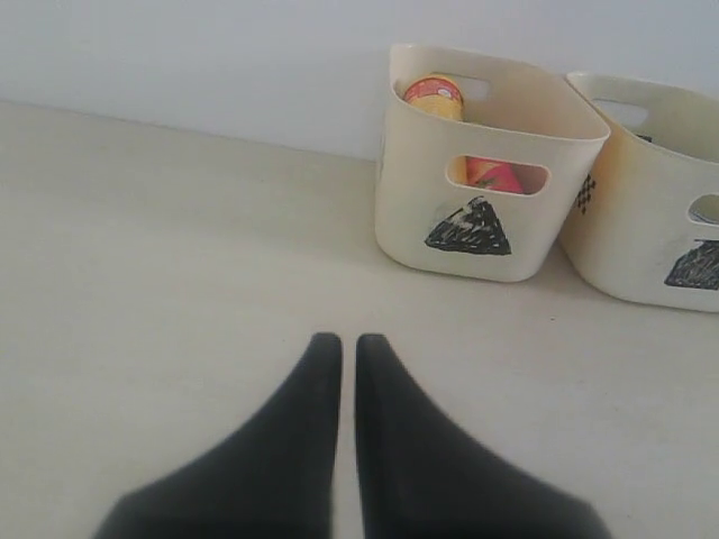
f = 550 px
I need to know: is pixel 112,409 over 10 cm from the camera? Write 1 for yes and 0 for no. Answer: 1
So how far is the triangle bin at 416,180 from pixel 112,409? Measure in centimeters. Tell me briefly. Answer: About 26.5 cm apart.
Find the distance between the triangle bin at 416,180 and the camera. Measure in centimeters. Tell me briefly. Answer: Looks like 43.9 cm.
What's the range from the camera to pixel 174,460? Measure in centimeters. Tell me briefly. Answer: That's 30.4 cm.
Work out whether pixel 127,125 or pixel 478,183 is the more distant one. Tell me briefly. Answer: Pixel 127,125 is farther.
I'd like the distance from the camera to pixel 447,204. Measure in centimeters. Tell me briefly. Answer: 44.3 cm, roughly.
